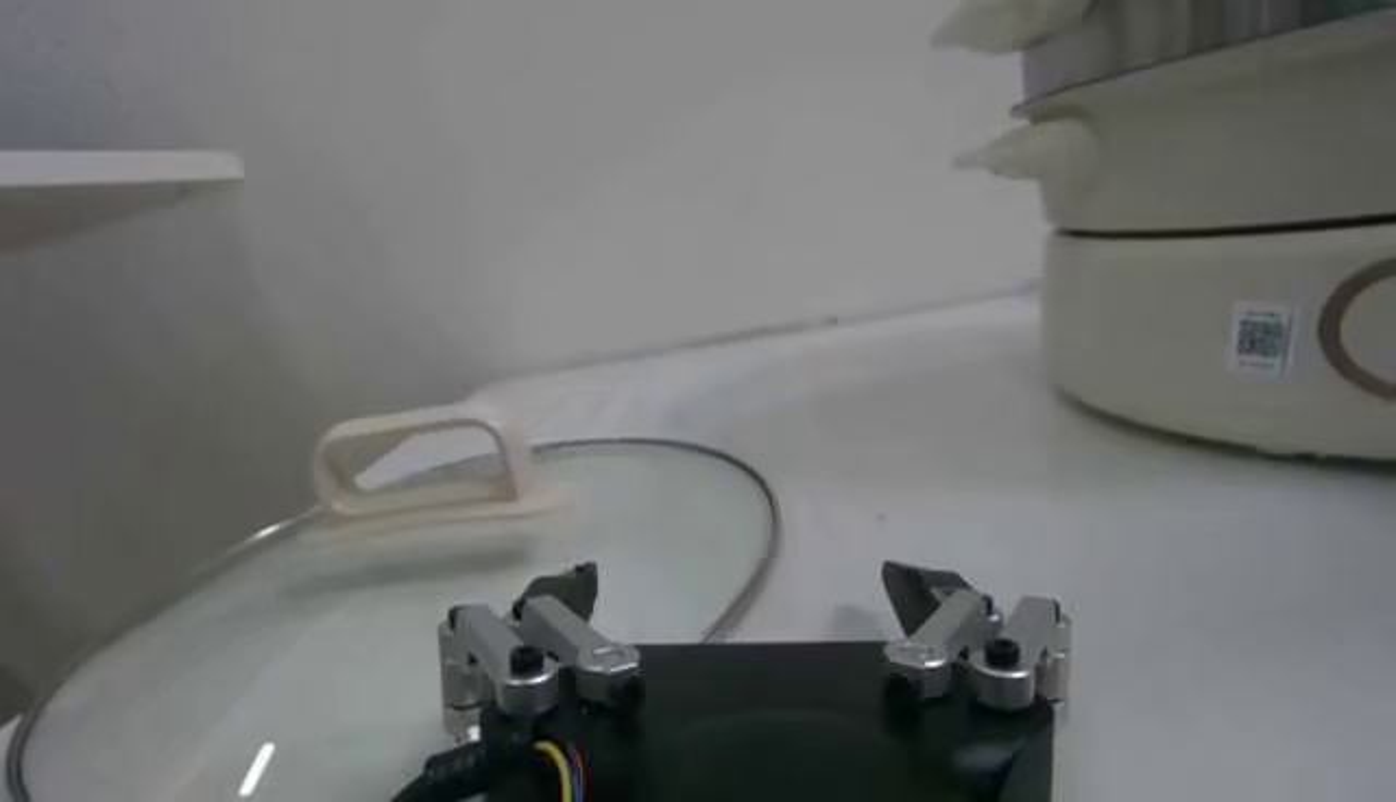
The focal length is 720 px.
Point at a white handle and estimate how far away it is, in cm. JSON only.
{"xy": [507, 497], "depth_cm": 28.6}
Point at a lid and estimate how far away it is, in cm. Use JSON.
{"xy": [265, 698], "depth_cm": 24.1}
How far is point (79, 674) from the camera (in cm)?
28.0
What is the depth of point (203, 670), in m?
0.266
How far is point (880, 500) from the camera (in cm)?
30.5
